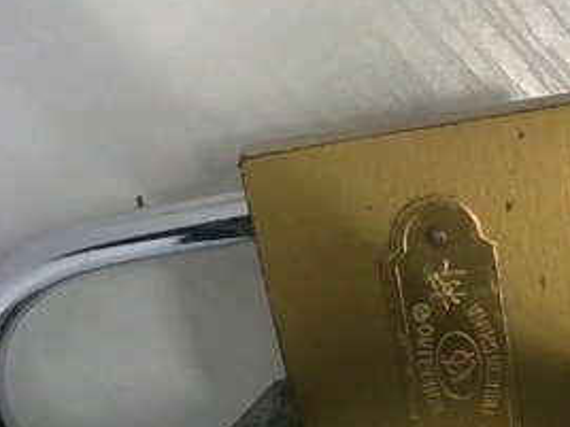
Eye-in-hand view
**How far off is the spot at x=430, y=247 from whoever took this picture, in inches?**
4.9 in

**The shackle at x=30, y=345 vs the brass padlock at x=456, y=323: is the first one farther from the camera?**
yes

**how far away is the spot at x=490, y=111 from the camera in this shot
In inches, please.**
5.0 in

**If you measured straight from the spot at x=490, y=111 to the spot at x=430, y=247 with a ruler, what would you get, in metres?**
0.021 m

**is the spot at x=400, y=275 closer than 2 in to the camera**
no

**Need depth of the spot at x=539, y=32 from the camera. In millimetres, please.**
145 mm

